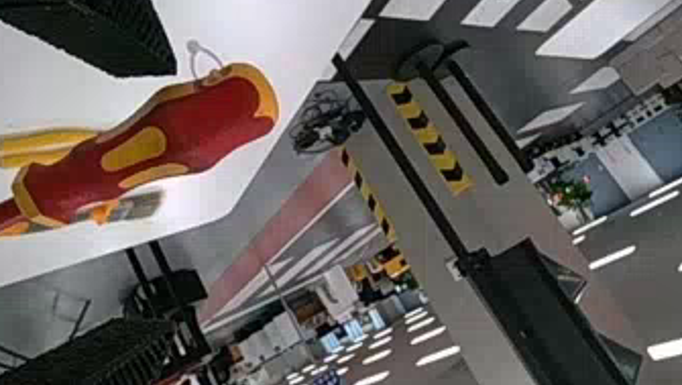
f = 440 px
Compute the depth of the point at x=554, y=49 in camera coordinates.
1.18 m

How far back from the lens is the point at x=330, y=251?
7.33 m

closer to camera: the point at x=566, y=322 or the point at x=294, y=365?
the point at x=566, y=322

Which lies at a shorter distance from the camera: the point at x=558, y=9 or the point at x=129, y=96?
the point at x=129, y=96

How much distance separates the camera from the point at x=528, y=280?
1.71 m

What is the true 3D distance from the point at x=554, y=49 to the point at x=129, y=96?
1.10 m

